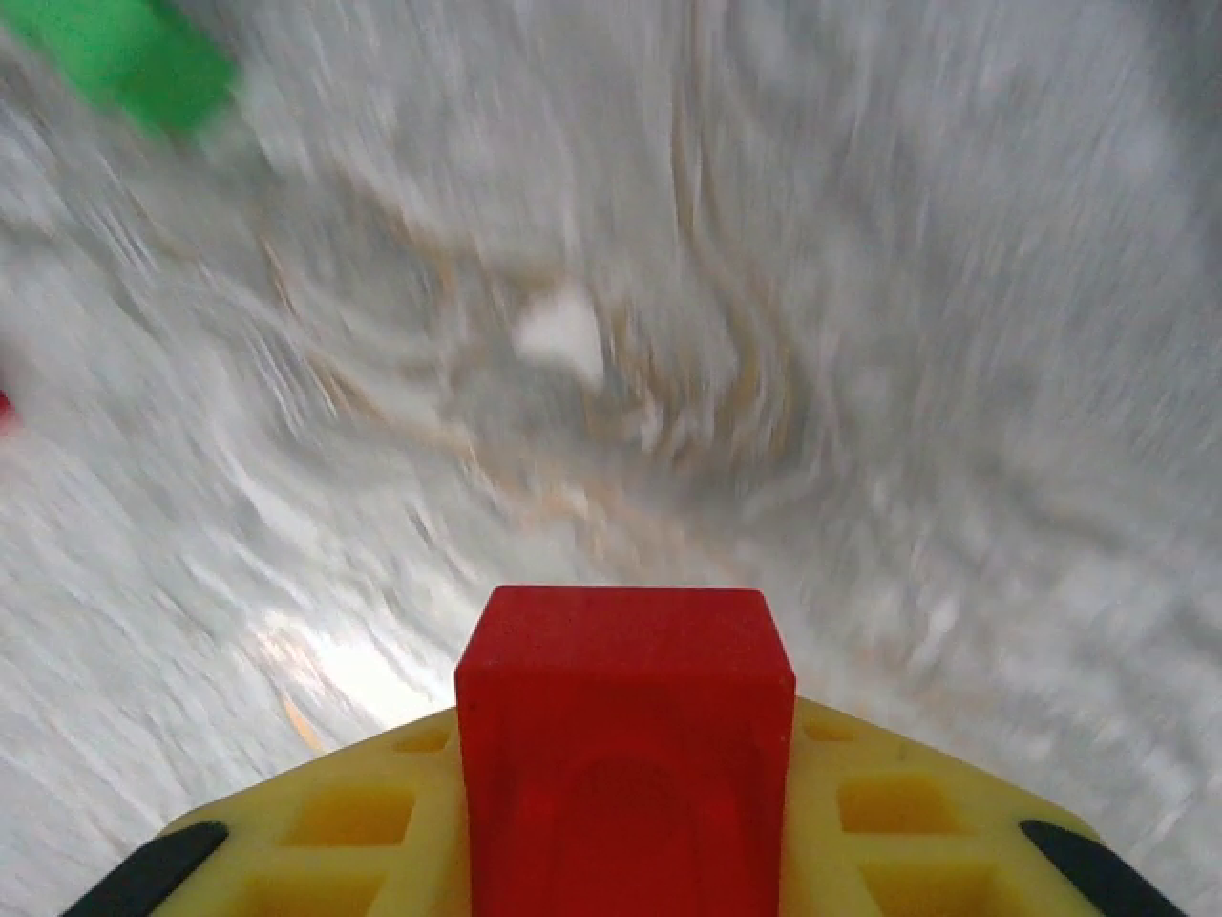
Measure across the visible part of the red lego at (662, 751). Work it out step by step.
True size ≈ 3.0 cm
Opposite edges: (463, 751), (787, 751)
Apparent size = 787 − 463 = 324 px
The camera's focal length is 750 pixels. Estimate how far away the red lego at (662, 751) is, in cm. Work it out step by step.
Distance = focal length × true size ÷ apparent size = 750 × 3.0 ÷ 324 = 6.9 cm
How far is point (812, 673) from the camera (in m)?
0.167
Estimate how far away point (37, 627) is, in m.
0.182
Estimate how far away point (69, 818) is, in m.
0.184
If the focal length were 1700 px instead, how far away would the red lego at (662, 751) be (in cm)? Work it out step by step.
Distance = focal length × true size ÷ apparent size = 1700 × 3.0 ÷ 324 = 15.7 cm
